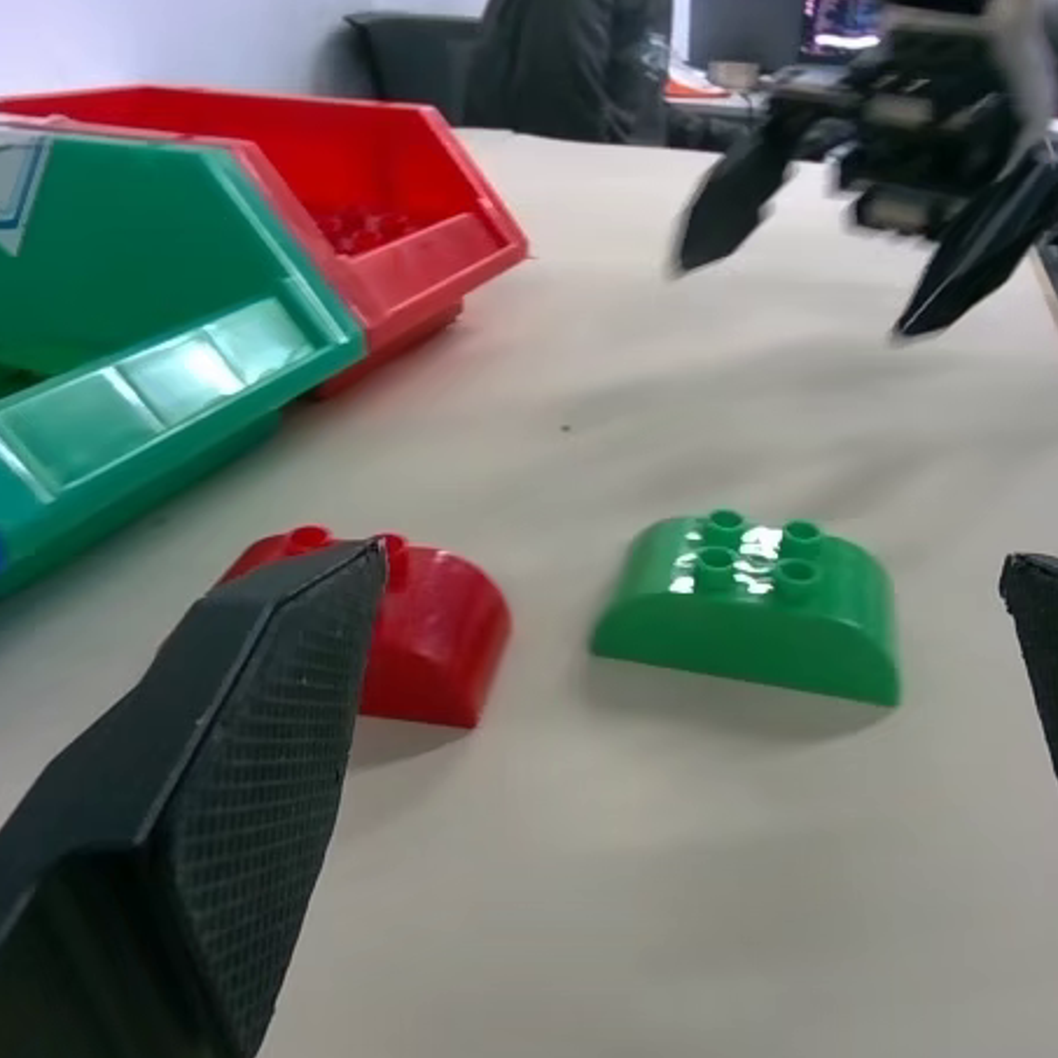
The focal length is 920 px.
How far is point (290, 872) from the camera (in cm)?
7.4
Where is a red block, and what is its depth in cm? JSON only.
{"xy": [442, 617], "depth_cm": 17.5}
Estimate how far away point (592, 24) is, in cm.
104.8
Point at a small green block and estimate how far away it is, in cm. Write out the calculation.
Position in the image: (729, 599)
Edge pixels: (622, 574), (893, 622)
Size in the image = √((893 − 622)² + (622 − 574)²) = 275 px
Real size ≈ 5.6 cm
Depth = focal length × real size / size in the image = 920 × 5.6 / 275 = 18.7 cm
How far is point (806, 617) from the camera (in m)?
0.177
